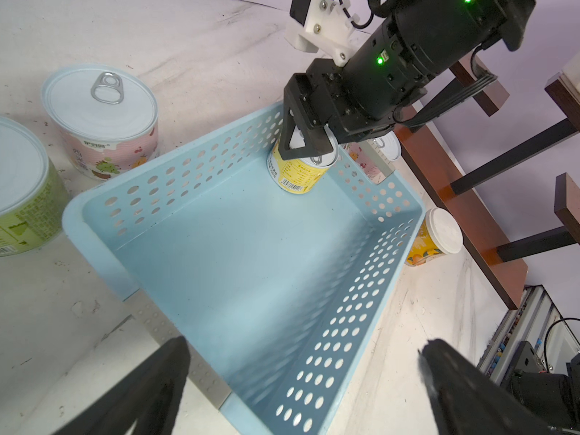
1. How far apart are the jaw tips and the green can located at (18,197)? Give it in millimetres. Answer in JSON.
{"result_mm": 201}
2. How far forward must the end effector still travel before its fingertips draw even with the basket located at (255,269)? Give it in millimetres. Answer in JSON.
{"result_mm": 149}
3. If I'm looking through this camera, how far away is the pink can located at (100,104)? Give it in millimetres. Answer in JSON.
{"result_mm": 199}
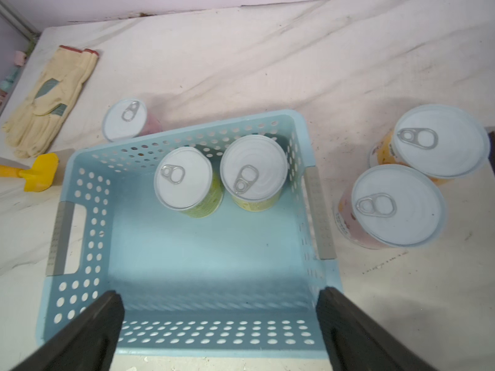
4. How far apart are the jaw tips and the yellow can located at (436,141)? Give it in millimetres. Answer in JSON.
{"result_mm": 259}
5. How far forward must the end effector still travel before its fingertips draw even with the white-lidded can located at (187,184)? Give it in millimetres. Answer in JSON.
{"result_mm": 159}
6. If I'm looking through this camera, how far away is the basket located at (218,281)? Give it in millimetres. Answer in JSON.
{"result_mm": 266}
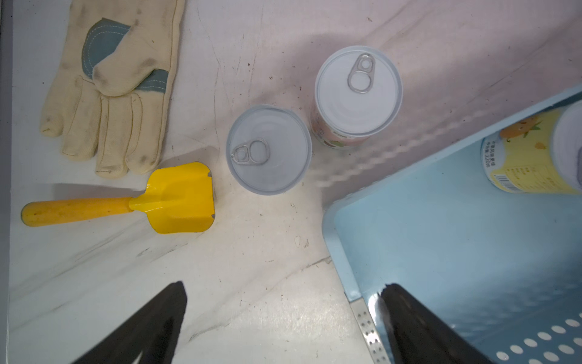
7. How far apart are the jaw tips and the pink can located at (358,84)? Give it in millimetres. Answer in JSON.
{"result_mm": 165}
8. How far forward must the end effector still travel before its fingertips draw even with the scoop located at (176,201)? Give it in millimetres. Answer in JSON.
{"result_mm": 135}
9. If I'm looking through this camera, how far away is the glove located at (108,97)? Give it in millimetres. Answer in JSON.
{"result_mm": 233}
